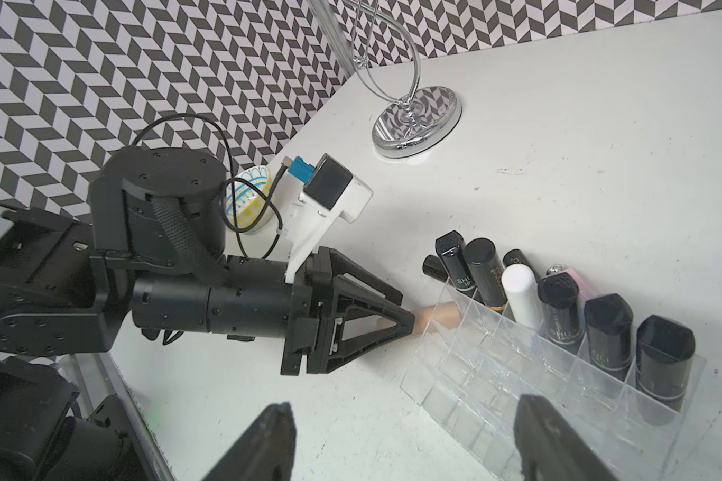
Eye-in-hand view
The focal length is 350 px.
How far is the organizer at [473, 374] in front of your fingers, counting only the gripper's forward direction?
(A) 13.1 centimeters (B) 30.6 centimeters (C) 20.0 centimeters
(A)
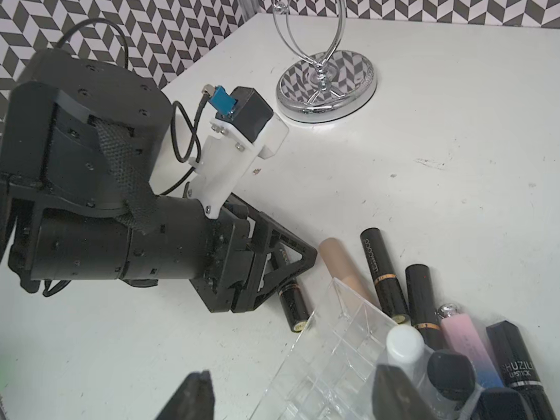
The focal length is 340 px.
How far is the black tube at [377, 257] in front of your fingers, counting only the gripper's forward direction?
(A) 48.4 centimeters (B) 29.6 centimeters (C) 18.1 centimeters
(C)
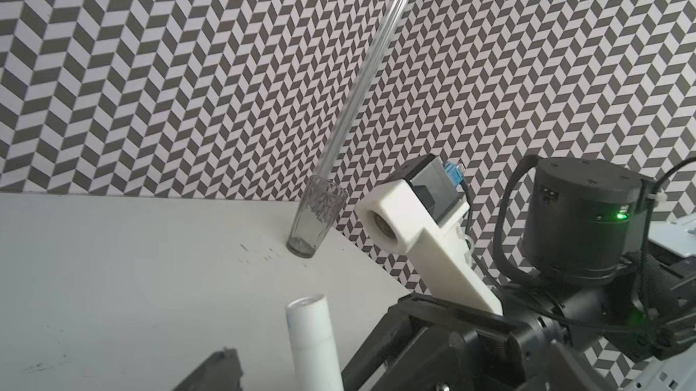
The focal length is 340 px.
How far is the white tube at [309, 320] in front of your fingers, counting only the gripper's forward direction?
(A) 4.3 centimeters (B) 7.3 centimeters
(A)
